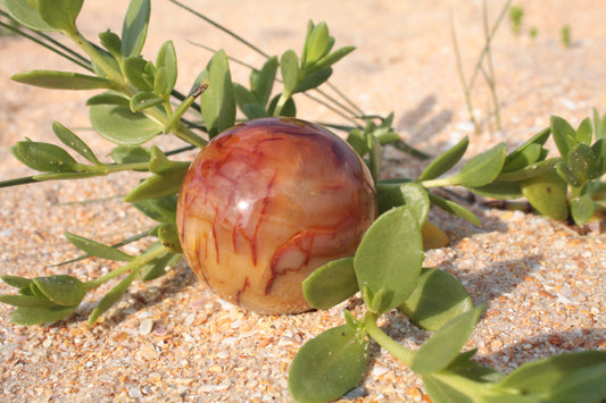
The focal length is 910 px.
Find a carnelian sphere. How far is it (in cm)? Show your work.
Position in the image: (272, 211)
Edges: (197, 275), (347, 145)
Size in the image = sqrt((347 - 197)**2 + (275 - 145)**2) = 198 px
Physical size ~ 6.0 cm
Depth = focal length * physical size / size in the image = 910 * 6.0 / 198 = 27.6 cm
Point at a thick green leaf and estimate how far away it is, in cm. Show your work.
Position in the image: (390, 258)
Edges: (380, 312), (400, 207)
Size in the image = sqrt((400 - 380)**2 + (312 - 207)**2) = 107 px
Physical size ~ 3.1 cm
Depth = focal length * physical size / size in the image = 910 * 3.1 / 107 = 26.4 cm
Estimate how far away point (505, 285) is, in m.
0.307
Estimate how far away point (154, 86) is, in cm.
28.9
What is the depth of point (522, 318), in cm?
28.9
